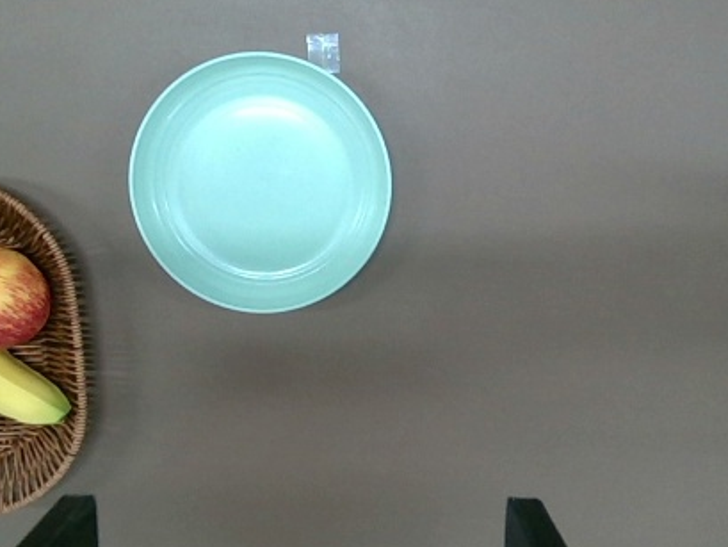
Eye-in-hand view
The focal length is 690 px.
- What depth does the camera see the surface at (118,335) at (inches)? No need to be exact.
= 22
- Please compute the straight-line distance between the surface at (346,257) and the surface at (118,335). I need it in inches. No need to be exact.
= 8
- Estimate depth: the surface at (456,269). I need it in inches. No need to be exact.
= 22
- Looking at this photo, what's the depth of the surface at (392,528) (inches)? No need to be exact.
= 24
